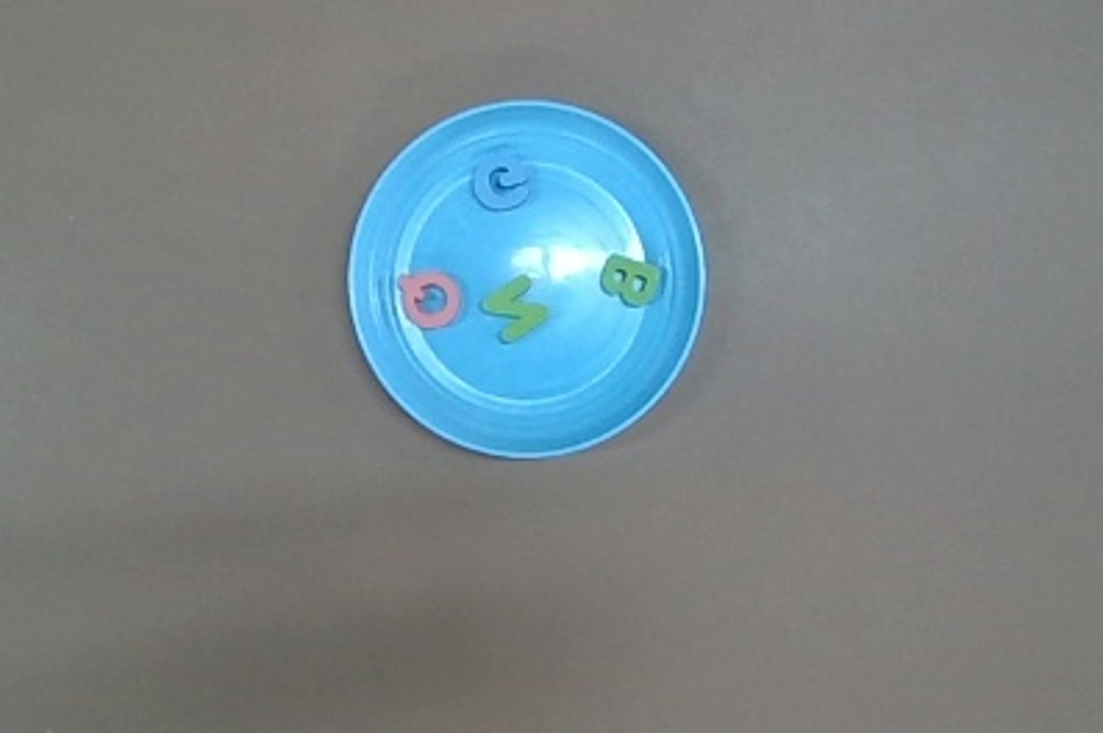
**Question:** Test: the blue plate width greater than 26 centimetres?
**Answer:** Nope

